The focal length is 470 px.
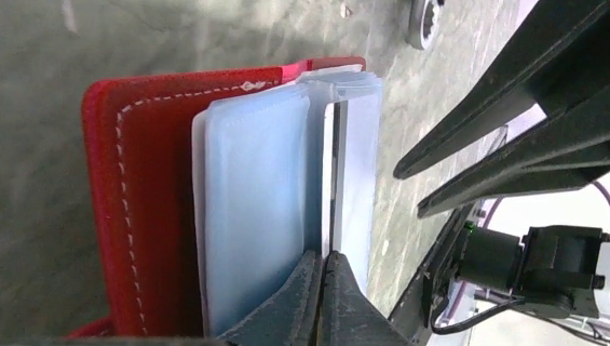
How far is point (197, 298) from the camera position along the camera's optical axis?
0.12 m

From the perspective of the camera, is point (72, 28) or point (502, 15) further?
point (502, 15)

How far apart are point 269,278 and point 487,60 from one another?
1.359 ft

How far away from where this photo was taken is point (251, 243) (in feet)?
0.38

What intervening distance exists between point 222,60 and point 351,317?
0.08 meters

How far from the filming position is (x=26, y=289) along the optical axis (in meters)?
0.10

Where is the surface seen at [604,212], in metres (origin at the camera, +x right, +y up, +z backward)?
(0.451, -0.058, -0.658)

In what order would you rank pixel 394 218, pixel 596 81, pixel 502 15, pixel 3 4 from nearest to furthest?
1. pixel 3 4
2. pixel 596 81
3. pixel 394 218
4. pixel 502 15

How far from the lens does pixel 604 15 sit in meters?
0.14

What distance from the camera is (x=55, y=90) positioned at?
98 mm

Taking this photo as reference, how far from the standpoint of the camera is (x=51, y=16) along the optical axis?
0.09 m

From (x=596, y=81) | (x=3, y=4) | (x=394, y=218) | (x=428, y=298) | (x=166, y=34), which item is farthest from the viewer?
(x=428, y=298)

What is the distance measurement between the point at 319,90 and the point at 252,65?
0.092 ft

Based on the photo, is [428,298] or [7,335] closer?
[7,335]

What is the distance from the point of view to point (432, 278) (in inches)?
16.18

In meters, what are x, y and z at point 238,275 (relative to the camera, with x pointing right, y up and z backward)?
(-0.016, -0.024, -0.111)

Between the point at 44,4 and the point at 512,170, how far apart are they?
0.457 ft

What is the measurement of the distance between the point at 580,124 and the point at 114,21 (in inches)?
5.27

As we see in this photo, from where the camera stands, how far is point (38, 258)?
100 millimetres

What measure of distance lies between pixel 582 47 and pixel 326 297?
0.417 feet

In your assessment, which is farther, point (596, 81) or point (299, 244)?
point (596, 81)

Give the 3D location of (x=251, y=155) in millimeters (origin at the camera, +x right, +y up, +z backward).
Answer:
(-12, 4, -109)

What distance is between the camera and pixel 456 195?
0.17 meters
